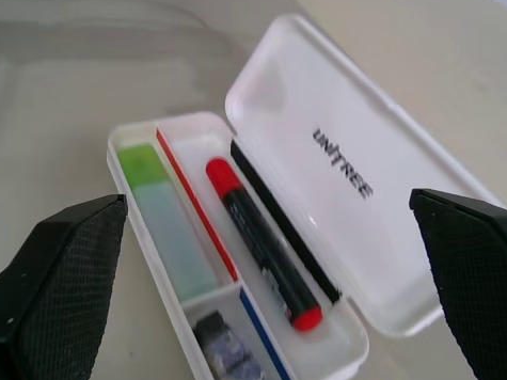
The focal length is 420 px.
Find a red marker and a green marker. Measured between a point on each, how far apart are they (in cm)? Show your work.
Red marker: pixel (299, 303), depth ~ 21.4 cm
Green marker: pixel (187, 266), depth ~ 23.0 cm
Offset across the image ~ 6.1 cm
Depth offset = 23.0 - 21.4 = 1.6 cm
Distance = sqrt(offset across the image**2 + depth offset**2) = sqrt(6.1**2 + 1.6**2) = 6.3 cm
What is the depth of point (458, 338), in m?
0.08
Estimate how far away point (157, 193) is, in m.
0.26
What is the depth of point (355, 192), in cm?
22.6
